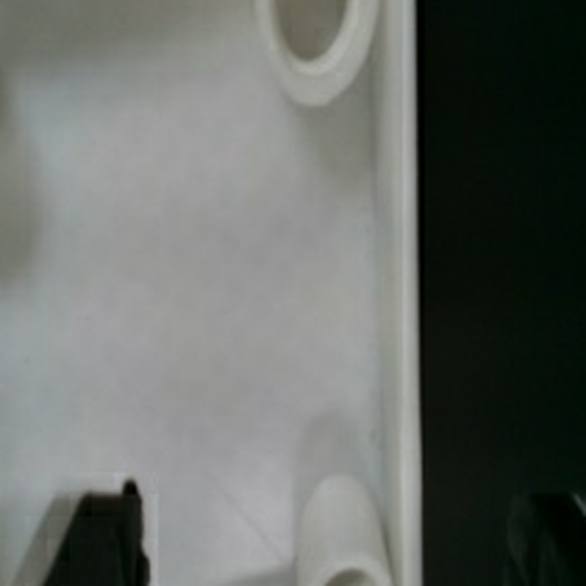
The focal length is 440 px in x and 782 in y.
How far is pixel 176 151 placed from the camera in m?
0.144

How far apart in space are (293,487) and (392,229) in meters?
0.068

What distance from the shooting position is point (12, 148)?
140mm

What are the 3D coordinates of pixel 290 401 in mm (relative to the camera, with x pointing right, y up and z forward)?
(-1, -22, 162)

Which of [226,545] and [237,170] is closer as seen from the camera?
[237,170]

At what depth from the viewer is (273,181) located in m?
0.148

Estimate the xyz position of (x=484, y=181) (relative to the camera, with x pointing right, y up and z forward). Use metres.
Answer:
(0.067, 0.022, 0.154)

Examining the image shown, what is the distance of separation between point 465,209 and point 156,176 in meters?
0.106

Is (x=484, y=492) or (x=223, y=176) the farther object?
(x=484, y=492)

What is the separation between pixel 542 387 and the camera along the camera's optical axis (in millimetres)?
171

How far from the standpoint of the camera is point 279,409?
0.531 feet

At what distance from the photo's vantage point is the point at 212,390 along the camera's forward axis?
15.9 cm

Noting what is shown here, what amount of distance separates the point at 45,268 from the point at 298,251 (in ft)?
0.277

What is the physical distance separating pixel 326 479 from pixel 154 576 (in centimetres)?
7.0

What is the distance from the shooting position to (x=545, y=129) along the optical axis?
0.151 metres

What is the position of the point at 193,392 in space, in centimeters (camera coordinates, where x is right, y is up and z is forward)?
(-3.6, -2.0, 15.9)

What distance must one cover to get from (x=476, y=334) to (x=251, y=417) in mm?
86

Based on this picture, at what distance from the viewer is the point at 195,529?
6.62 inches

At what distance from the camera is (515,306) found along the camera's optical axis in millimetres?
164

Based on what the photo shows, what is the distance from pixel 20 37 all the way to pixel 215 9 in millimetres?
59
